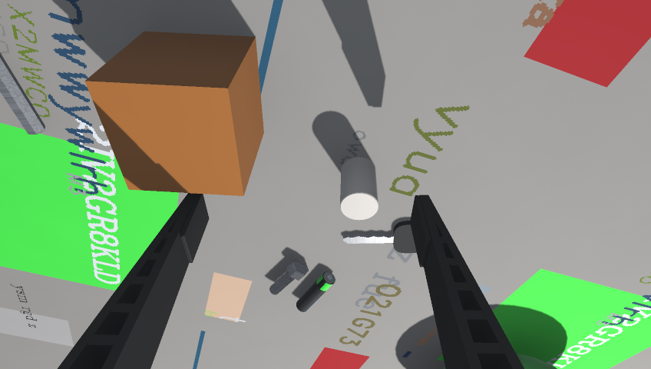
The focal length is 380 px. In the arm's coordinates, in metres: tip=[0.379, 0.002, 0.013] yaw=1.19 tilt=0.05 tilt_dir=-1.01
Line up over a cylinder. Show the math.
Cylinder: pixel (358, 189)
Going straight down, the gripper lands at: (315, 154)
Gap right in the picture ≈ 0.024 m
Gap up in the picture ≈ 0.000 m
Picture right, in the arm's axes = (cos(yaw), sin(yaw)) = (cos(1.19), sin(1.19)) = (0.372, 0.928)
Picture up, in the arm's axes = (-sin(yaw), cos(yaw)) = (-0.928, 0.372)
Move = gap right × picture right + gap up × picture up = 0.024 × (0.372, 0.928) + 0.000 × (-0.928, 0.372) = (0.009, 0.022) m
New position = tip + move = (0.379, 0.002) + (0.009, 0.022) = (0.388, 0.024) m
Length of the move = √(0.009² + 0.022²) = 0.024 m
Lined up to begin with (within 0.02 m)? 0.024 ≥ 0.02, so no
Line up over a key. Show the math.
Key: pixel (398, 238)
Going straight down, the gripper lands at: (315, 154)
Gap right in the picture ≈ 0.053 m
Gap up in the picture ≈ -0.063 m
Picture right, in the arm's axes = (cos(yaw), sin(yaw)) = (cos(1.19), sin(1.19)) = (0.372, 0.928)
Picture up, in the arm's axes = (-sin(yaw), cos(yaw)) = (-0.928, 0.372)
Move = gap right × picture right + gap up × picture up = 0.053 × (0.372, 0.928) + (-0.063) × (-0.928, 0.372) = (0.078, 0.026) m
New position = tip + move = (0.379, 0.002) + (0.078, 0.026) = (0.457, 0.028) m
Length of the move = √(0.078² + 0.026²) = 0.082 m
Lined up to begin with (within 0.02 m)? 0.082 ≥ 0.02, so no
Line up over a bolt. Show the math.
Bolt: pixel (293, 273)
Going straight down, the gripper lands at: (315, 154)
Gap right in the picture ≈ -0.016 m
Gap up in the picture ≈ -0.092 m
Picture right, in the arm's axes = (cos(yaw), sin(yaw)) = (cos(1.19), sin(1.19)) = (0.372, 0.928)
Picture up, in the arm's axes = (-sin(yaw), cos(yaw)) = (-0.928, 0.372)
Move = gap right × picture right + gap up × picture up = -0.016 × (0.372, 0.928) + (-0.092) × (-0.928, 0.372) = (0.079, -0.049) m
New position = tip + move = (0.379, 0.002) + (0.079, -0.049) = (0.458, -0.047) m
Length of the move = √(0.079² + (-0.049)²) = 0.093 m
Lined up to begin with (within 0.02 m)? 0.093 ≥ 0.02, so no
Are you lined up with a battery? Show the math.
Battery: pixel (315, 291)
Going straight down, the gripper lands at: (315, 154)
Gap right in the picture ≈ -0.001 m
Gap up in the picture ≈ -0.117 m
Picture right, in the arm's axes = (cos(yaw), sin(yaw)) = (cos(1.19), sin(1.19)) = (0.372, 0.928)
Picture up, in the arm's axes = (-sin(yaw), cos(yaw)) = (-0.928, 0.372)
Move = gap right × picture right + gap up × picture up = -0.001 × (0.372, 0.928) + (-0.117) × (-0.928, 0.372) = (0.108, -0.044) m
New position = tip + move = (0.379, 0.002) + (0.108, -0.044) = (0.487, -0.042) m
Length of the move = √(0.108² + (-0.044)²) = 0.117 m
Lined up (within 0.02 m)? 0.117 ≥ 0.02, so no
